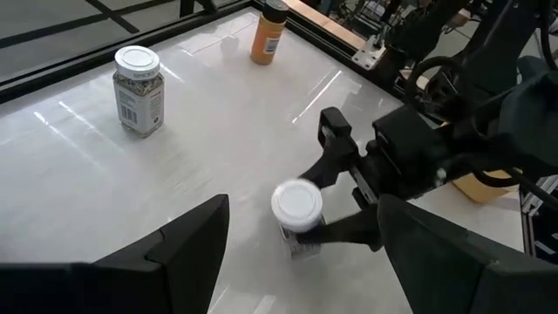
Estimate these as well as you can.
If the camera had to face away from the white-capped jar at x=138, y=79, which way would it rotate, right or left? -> right
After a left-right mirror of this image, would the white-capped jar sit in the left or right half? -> right
